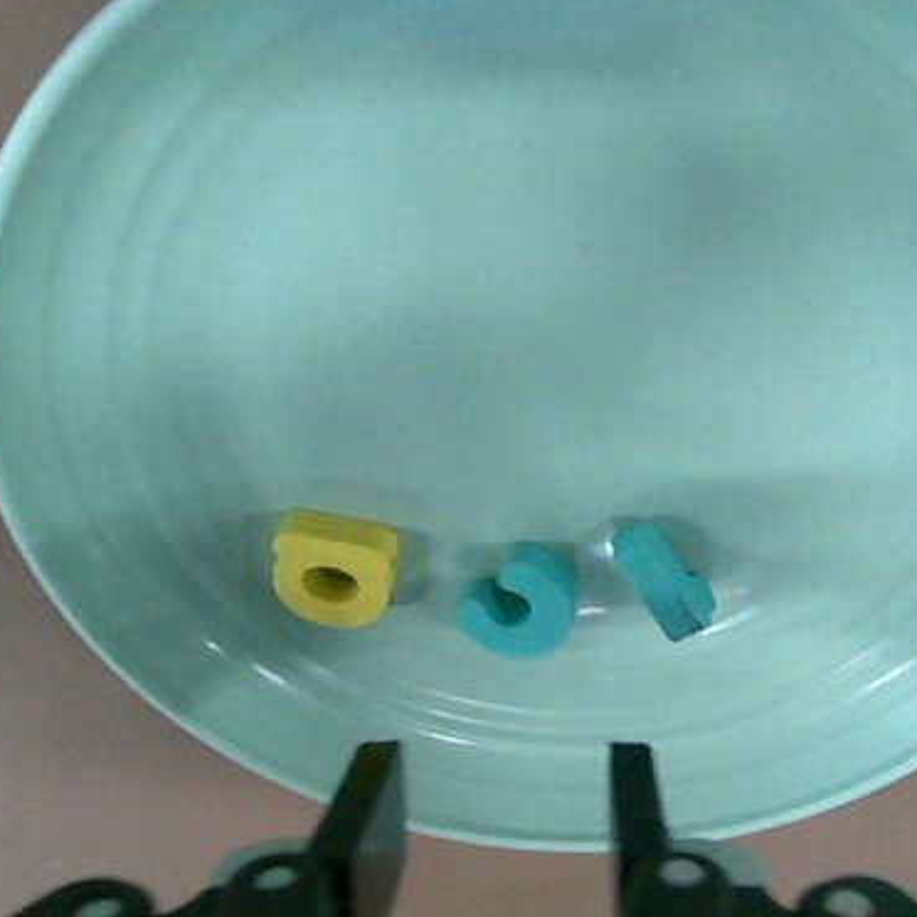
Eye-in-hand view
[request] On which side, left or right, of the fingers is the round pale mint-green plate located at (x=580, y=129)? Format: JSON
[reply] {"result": "right"}
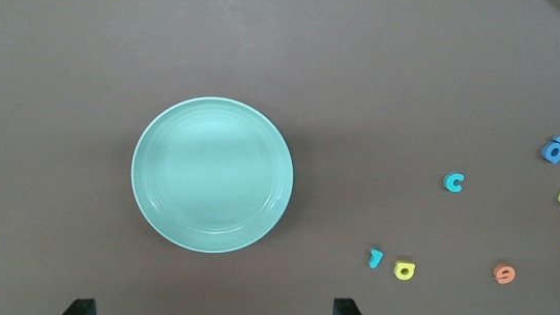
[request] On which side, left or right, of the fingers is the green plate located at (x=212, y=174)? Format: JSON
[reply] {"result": "left"}
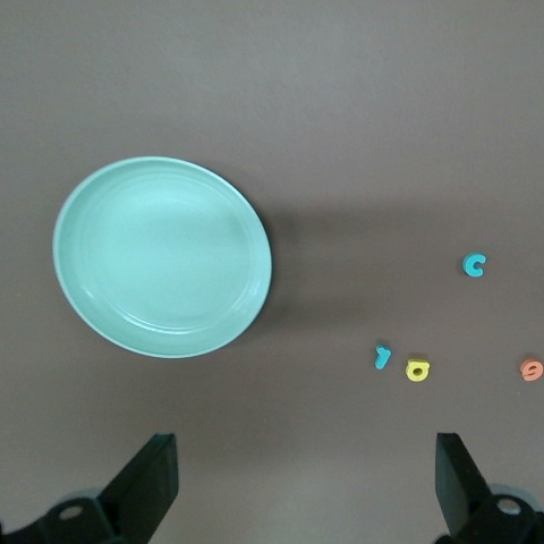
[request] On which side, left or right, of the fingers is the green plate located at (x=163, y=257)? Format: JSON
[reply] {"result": "left"}
